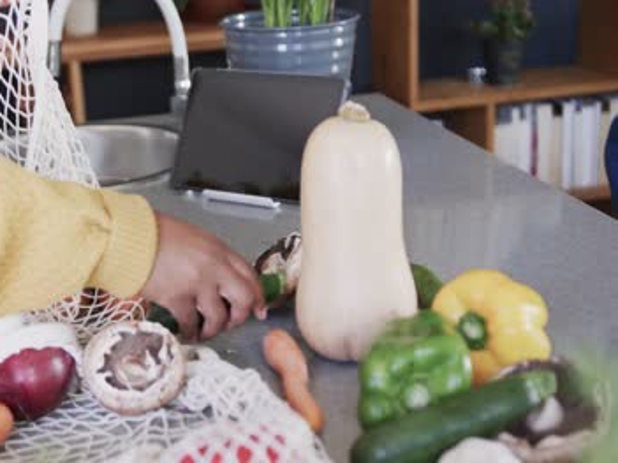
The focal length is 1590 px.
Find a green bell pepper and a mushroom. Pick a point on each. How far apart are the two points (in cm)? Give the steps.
Green bell pepper: pixel (412, 368), depth ≈ 120.3 cm
Mushroom: pixel (134, 367), depth ≈ 124.6 cm
Offset in the image plane ≈ 21.3 cm
Depth offset = 124.6 - 120.3 = 4.3 cm
Distance = √(offset in the image plane² + depth offset²) = √(21.3² + 4.3²) = 21.7 cm
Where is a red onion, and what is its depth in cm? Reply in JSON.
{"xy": [27, 382], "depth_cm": 126.4}
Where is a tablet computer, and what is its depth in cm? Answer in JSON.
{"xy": [250, 131], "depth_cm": 186.7}
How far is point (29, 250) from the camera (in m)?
1.207
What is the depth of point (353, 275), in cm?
131.8
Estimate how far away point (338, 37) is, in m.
2.019
